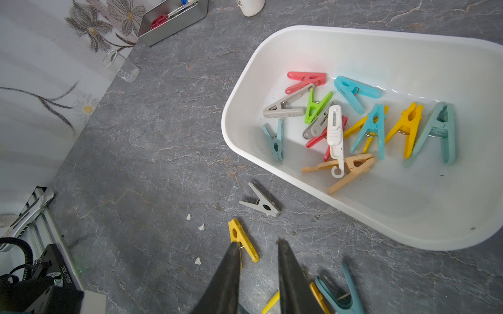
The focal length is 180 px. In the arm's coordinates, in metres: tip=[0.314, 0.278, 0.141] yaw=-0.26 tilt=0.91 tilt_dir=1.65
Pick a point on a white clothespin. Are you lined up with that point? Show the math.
White clothespin: pixel (334, 131)
Going straight down, the gripper lands at: (299, 240)
Offset right in the image: about 0.053 m
Offset up in the image: about 0.105 m
Image right, in the arm's axes = (cos(yaw), sin(yaw)) = (cos(-0.26), sin(-0.26)) = (0.966, -0.257)
Image up, in the arm's axes = (-sin(yaw), cos(yaw)) = (0.257, 0.966)
Move = offset right * image right + offset up * image up = 0.053 * (0.966, -0.257) + 0.105 * (0.257, 0.966) = (0.078, 0.088) m
Goal = tip + move = (0.314, 0.278) + (0.078, 0.088) = (0.392, 0.366) m
Length of the move = sqrt(0.078^2 + 0.088^2) = 0.118 m
Lined up (within 0.02 m)? 0.118 >= 0.02, so no
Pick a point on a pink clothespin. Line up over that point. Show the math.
Pink clothespin: pixel (308, 77)
Going straight down, the gripper lands at: (299, 240)
Offset right in the image: about 0.032 m
Offset up in the image: about 0.193 m
Image right, in the arm's axes = (cos(yaw), sin(yaw)) = (cos(-0.26), sin(-0.26)) = (0.966, -0.257)
Image up, in the arm's axes = (-sin(yaw), cos(yaw)) = (0.257, 0.966)
Move = offset right * image right + offset up * image up = 0.032 * (0.966, -0.257) + 0.193 * (0.257, 0.966) = (0.081, 0.178) m
Goal = tip + move = (0.314, 0.278) + (0.081, 0.178) = (0.395, 0.456) m
Length of the move = sqrt(0.081^2 + 0.178^2) = 0.196 m
Lined up already (within 0.02 m)? 0.196 >= 0.02, so no
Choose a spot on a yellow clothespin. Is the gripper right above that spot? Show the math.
Yellow clothespin: pixel (407, 124)
Going straight down, the gripper lands at: (299, 240)
Offset right in the image: about 0.123 m
Offset up in the image: about 0.106 m
Image right, in the arm's axes = (cos(yaw), sin(yaw)) = (cos(-0.26), sin(-0.26)) = (0.966, -0.257)
Image up, in the arm's axes = (-sin(yaw), cos(yaw)) = (0.257, 0.966)
Move = offset right * image right + offset up * image up = 0.123 * (0.966, -0.257) + 0.106 * (0.257, 0.966) = (0.146, 0.071) m
Goal = tip + move = (0.314, 0.278) + (0.146, 0.071) = (0.460, 0.349) m
Length of the move = sqrt(0.146^2 + 0.071^2) = 0.162 m
Lined up (within 0.02 m)? 0.162 >= 0.02, so no
